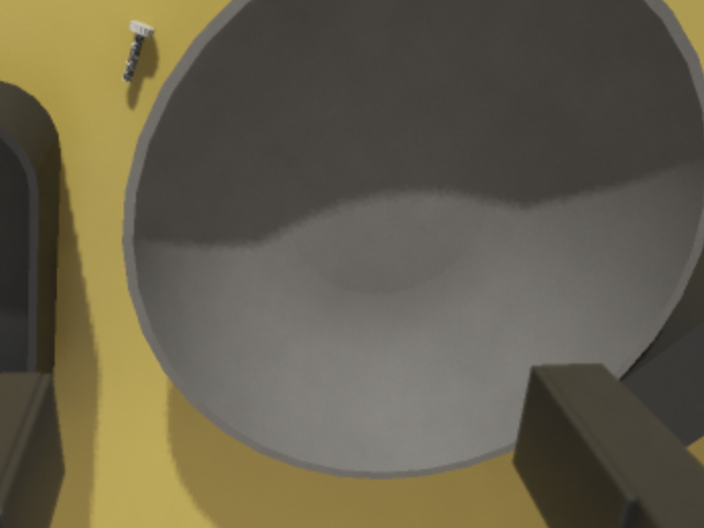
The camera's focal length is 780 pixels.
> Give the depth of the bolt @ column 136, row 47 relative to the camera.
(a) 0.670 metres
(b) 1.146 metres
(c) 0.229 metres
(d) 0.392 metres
(c)
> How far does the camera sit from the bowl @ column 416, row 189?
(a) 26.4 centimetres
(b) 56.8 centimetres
(a)
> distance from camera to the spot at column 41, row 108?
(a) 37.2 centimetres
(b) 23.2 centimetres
(b)
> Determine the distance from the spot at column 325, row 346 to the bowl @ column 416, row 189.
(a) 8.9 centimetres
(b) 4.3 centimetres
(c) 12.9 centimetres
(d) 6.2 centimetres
(d)
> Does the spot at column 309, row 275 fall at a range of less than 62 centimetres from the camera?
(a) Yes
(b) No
(a)
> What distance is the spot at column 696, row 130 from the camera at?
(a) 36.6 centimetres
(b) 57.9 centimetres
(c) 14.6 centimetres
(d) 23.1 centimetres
(d)
